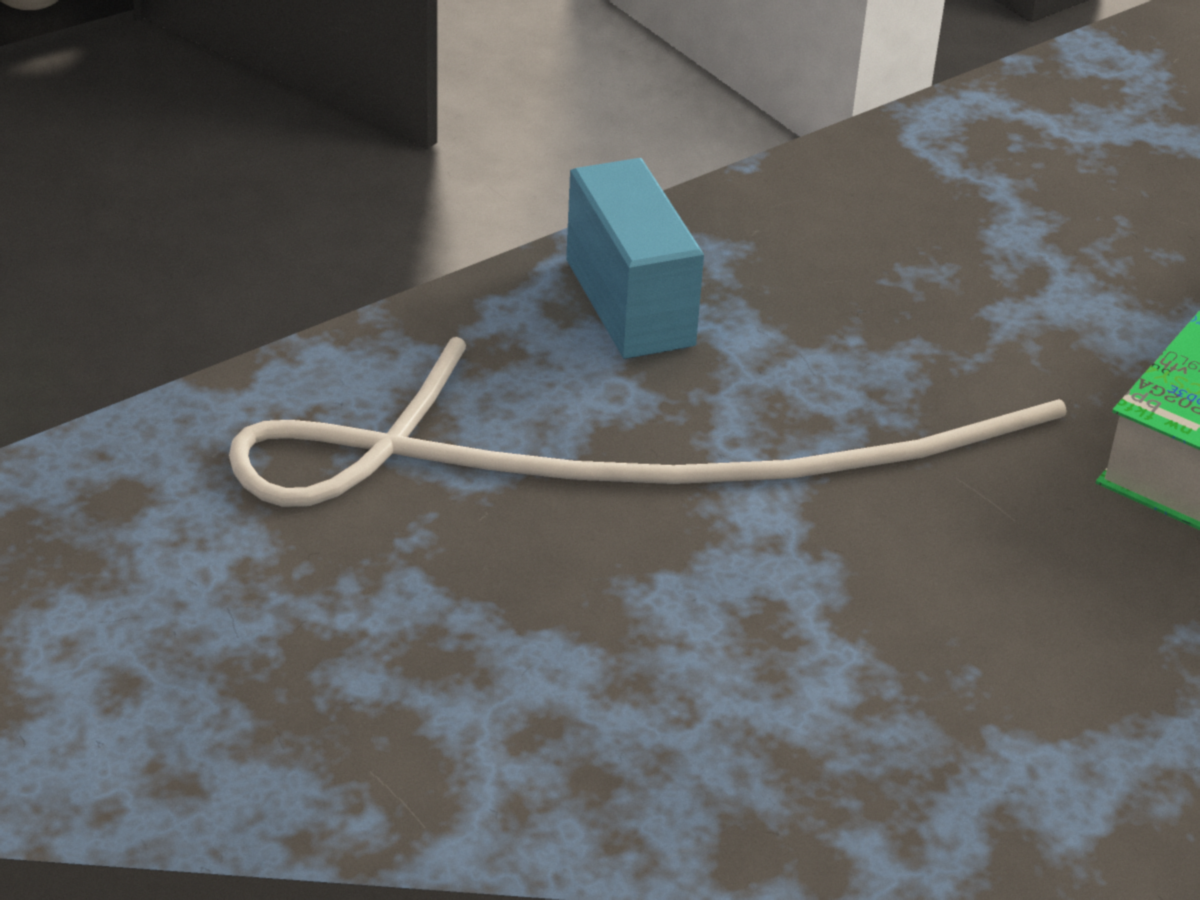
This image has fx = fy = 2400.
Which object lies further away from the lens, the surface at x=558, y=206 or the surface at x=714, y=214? The surface at x=558, y=206.
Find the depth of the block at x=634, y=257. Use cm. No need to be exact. About 64 centimeters from the camera.
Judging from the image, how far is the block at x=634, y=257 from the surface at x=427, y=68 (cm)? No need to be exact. They're about 149 centimeters apart.
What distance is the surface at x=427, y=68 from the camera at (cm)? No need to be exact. 209 centimeters from the camera.
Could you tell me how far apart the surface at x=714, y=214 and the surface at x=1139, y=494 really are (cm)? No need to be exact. It's about 16 centimeters.
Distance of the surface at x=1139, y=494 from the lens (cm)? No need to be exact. I'd estimate 62 centimeters.
